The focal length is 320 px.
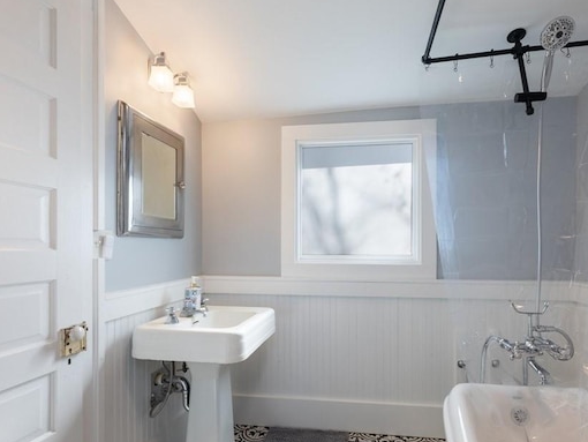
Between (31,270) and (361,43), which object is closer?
(31,270)

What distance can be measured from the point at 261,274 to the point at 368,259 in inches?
27.7

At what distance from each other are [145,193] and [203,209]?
0.57 metres

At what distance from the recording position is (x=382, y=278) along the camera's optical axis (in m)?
1.87

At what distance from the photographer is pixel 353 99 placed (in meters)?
1.89

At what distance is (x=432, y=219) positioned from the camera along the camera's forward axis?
5.96 ft

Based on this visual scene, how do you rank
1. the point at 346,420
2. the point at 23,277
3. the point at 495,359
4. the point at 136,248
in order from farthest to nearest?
1. the point at 346,420
2. the point at 136,248
3. the point at 495,359
4. the point at 23,277

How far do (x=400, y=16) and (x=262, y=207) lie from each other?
124 centimetres

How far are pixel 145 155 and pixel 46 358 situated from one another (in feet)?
3.07

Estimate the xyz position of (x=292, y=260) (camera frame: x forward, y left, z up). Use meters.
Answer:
(2.01, 0.00, -0.26)

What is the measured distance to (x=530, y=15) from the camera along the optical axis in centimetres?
127

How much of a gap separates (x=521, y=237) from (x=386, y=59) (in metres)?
1.06

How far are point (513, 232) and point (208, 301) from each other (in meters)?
1.70

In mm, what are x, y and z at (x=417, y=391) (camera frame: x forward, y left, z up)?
(1770, -749, -1029)

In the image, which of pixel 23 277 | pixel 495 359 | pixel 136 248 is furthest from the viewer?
pixel 136 248

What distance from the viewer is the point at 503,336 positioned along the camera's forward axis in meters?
1.28

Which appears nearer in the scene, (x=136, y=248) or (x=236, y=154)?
(x=136, y=248)

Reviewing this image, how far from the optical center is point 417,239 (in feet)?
6.10

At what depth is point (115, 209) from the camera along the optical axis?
1.43 metres

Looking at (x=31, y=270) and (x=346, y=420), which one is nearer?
(x=31, y=270)

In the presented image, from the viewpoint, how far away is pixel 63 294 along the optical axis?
118cm

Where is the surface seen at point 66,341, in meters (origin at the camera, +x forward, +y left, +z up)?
(1.17, 0.80, -0.43)

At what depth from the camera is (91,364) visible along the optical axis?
50.2 inches
